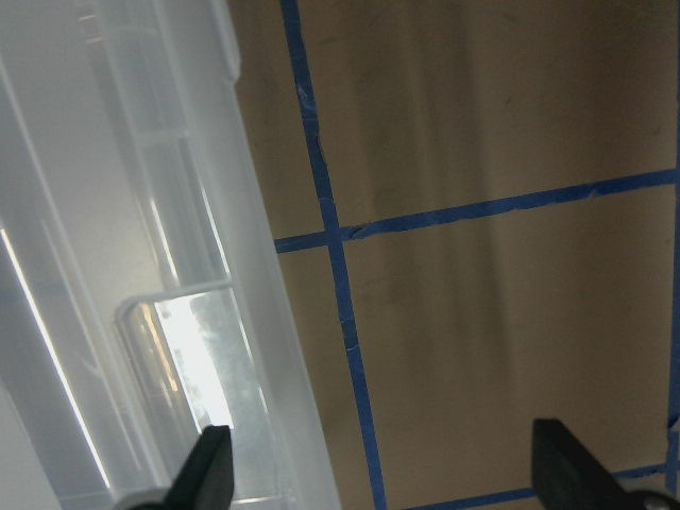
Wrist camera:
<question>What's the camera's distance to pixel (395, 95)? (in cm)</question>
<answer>The camera is 30.7 centimeters from pixel (395, 95).</answer>
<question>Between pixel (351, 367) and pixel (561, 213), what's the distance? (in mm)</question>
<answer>Straight line: 181 millimeters.</answer>
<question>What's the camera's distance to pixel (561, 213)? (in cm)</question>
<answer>Around 33.3 centimeters.</answer>
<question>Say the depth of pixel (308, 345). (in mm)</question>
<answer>Looks like 354 millimeters.</answer>
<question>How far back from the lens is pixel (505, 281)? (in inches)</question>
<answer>I'd estimate 13.6 inches.</answer>
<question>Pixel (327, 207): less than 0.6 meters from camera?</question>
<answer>yes</answer>
